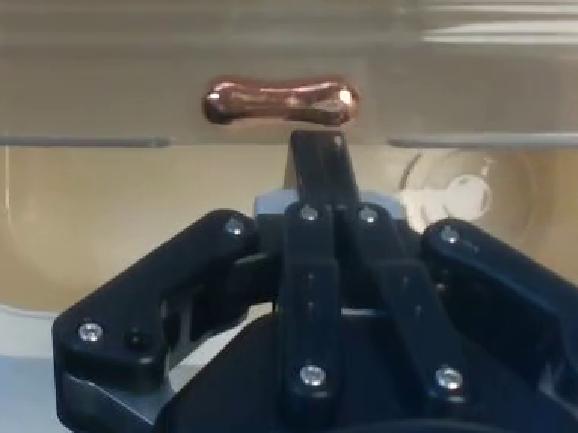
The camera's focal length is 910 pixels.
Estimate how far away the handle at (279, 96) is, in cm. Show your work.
Real size ≈ 1.0 cm
Endpoints: (279, 82), (279, 119)
Size in pixels = 119 − 82 = 37 px
Distance from the camera = focal length × real size / size in pixels = 910 × 1.0 / 37 = 24.6 cm
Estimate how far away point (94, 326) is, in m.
0.17
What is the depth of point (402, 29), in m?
0.25
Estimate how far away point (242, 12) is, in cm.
25.2
